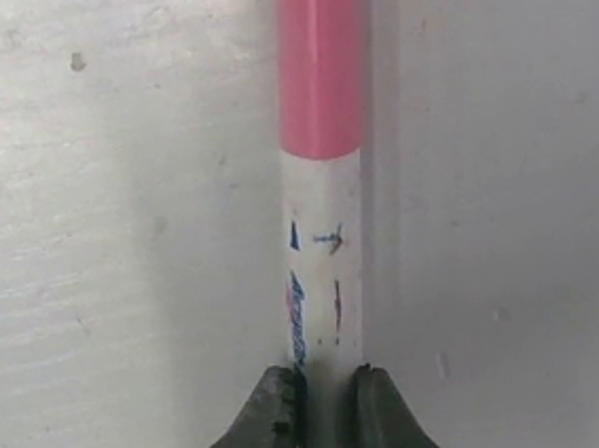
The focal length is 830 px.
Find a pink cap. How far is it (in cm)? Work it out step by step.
Position in the image: (322, 30)
Edge pixels: (280, 52), (362, 50)
Size in pixels = sqrt((362 - 280)**2 + (52 - 50)**2) = 82 px
True size ~ 1.2 cm
Depth = focal length * true size / size in pixels = 830 * 1.2 / 82 = 12.1 cm
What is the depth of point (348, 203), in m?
0.131
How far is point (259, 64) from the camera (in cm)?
12.9
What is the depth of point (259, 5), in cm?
12.6
